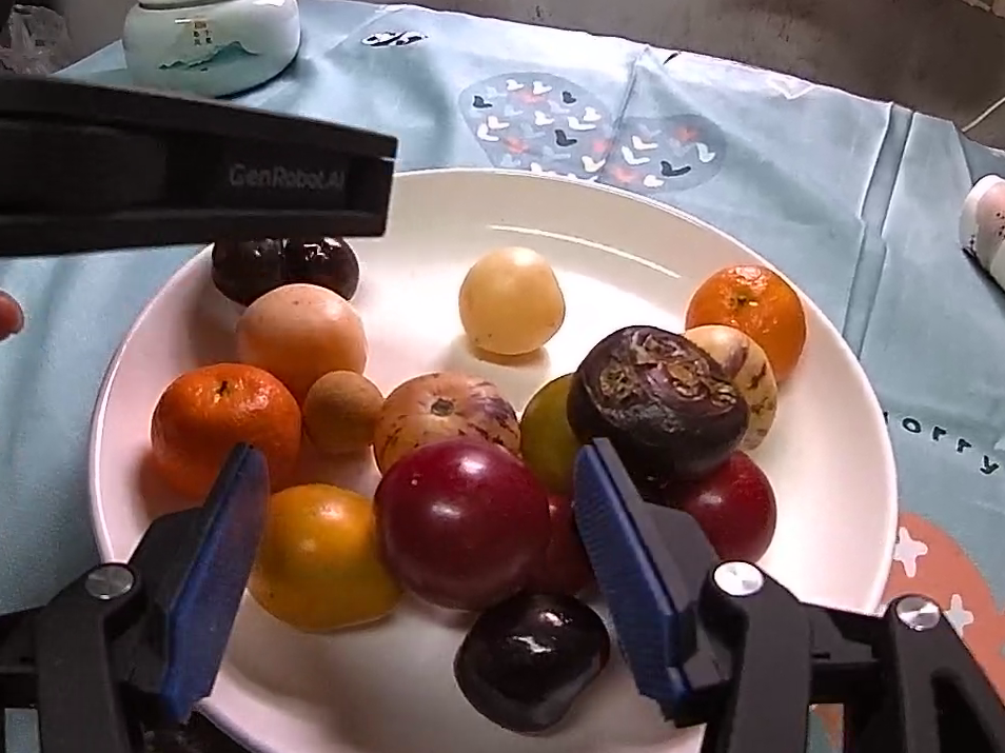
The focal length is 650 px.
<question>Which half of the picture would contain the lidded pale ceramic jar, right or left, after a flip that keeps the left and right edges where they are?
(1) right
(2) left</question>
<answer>(2)</answer>
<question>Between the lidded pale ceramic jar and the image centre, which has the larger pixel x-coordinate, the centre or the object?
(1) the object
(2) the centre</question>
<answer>(2)</answer>
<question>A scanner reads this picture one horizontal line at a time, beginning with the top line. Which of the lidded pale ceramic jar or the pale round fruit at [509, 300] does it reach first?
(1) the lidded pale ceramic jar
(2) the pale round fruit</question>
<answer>(1)</answer>
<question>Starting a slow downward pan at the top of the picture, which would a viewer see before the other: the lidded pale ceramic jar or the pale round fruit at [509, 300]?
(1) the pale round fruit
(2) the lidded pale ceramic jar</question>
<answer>(2)</answer>
